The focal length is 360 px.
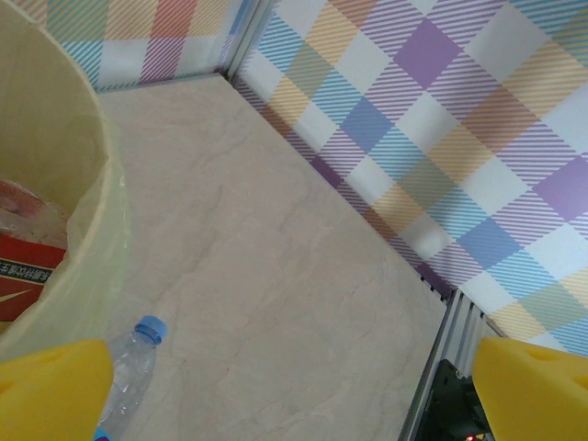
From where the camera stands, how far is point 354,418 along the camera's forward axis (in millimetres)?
483

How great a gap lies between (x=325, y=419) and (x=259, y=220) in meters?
0.314

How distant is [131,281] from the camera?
440 mm

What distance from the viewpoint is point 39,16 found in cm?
46.1

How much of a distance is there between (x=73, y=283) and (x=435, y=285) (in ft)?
2.689

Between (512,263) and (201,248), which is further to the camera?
(512,263)

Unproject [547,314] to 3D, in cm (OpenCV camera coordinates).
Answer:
(52.6, 18.9, 72.6)

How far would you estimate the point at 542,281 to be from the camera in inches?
27.77

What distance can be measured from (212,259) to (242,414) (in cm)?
20.6

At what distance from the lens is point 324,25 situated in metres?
0.729

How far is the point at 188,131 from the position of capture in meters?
0.653

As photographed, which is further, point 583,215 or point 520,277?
point 520,277

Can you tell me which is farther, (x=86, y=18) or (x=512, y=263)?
(x=512, y=263)

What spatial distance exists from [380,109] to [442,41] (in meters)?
0.161

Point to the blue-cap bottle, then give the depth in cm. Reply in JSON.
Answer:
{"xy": [129, 367], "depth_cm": 35.2}

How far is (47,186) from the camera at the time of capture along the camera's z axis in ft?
0.718

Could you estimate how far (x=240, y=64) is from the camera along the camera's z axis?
2.789ft

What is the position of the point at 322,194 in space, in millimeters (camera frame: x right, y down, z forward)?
(71, -57, 750)
